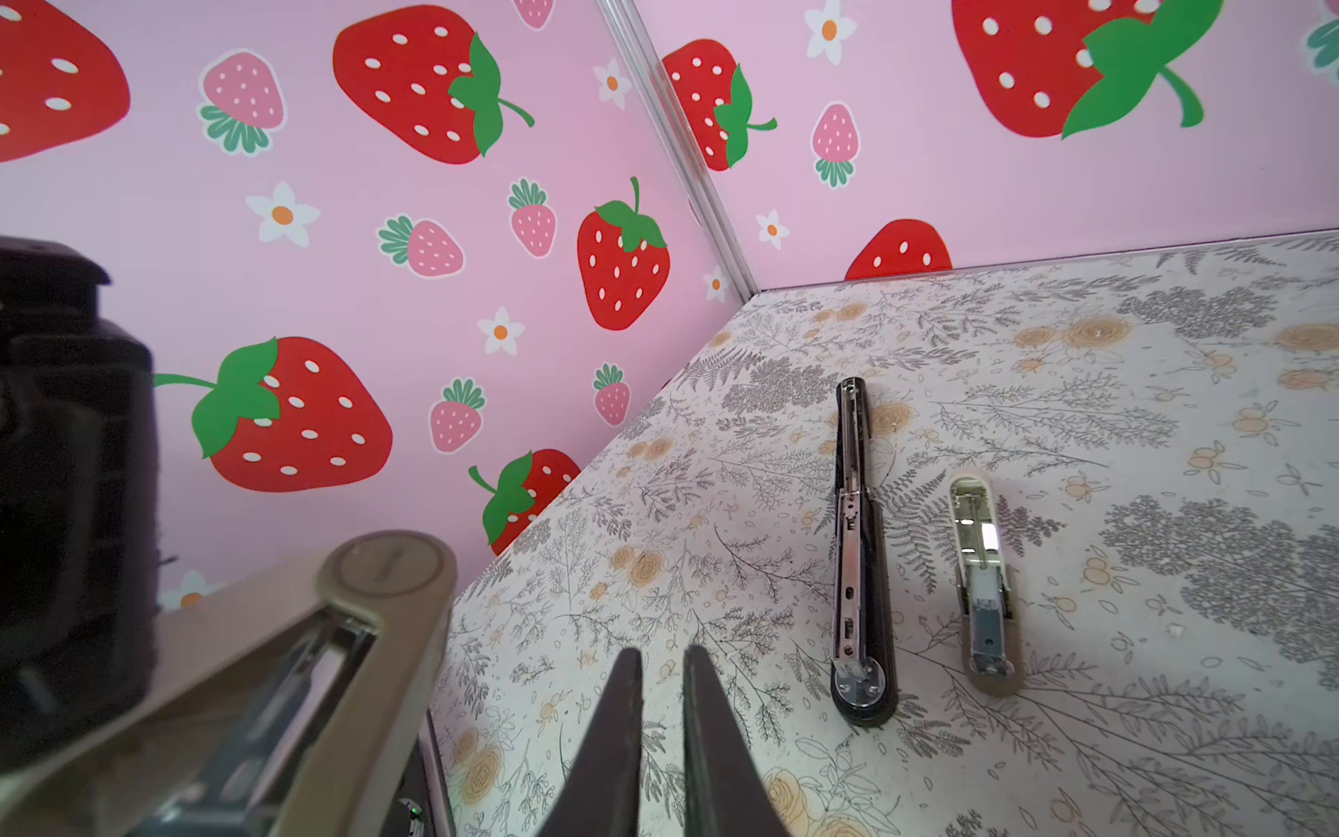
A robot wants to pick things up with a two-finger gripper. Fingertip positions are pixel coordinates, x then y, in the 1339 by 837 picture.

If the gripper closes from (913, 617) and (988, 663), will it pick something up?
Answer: No

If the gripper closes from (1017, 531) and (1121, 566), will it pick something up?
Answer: No

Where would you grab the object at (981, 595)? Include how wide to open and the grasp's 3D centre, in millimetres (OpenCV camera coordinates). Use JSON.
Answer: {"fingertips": [[939, 602], [1039, 612]], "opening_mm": 48, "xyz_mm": [189, 109, 272]}

